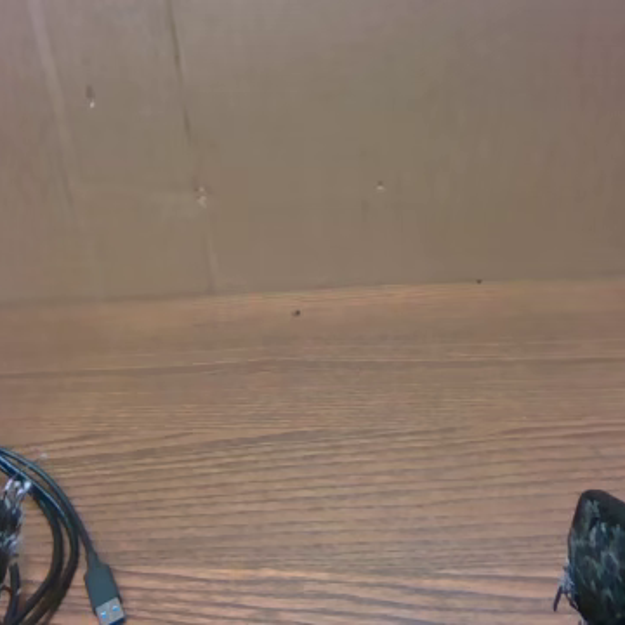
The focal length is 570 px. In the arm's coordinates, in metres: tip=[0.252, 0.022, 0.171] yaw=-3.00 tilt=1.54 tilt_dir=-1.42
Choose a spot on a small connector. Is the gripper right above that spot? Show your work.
Small connector: at (105, 598)
Where the gripper would land: below the picture
Error right in the picture ≈ -0.120 m
Error up in the picture ≈ 0.124 m
Picture right, in the arm's axes = (cos(yaw), sin(yaw)) = (cos(-3.00), sin(-3.00)) = (-0.990, -0.141)
Picture up, in the arm's axes = (-sin(yaw), cos(yaw)) = (0.141, -0.990)
Move = error right × picture right + error up × picture up = -0.120 × (-0.990, -0.141) + 0.124 × (0.141, -0.990) = (0.136, -0.106) m
Goal = tip + move = (0.252, 0.022) + (0.136, -0.106) = (0.388, -0.084) m
Length of the move = √(0.136² + (-0.106)²) = 0.172 m
Lined up (within 0.02 m)? 0.172 ≥ 0.02, so no
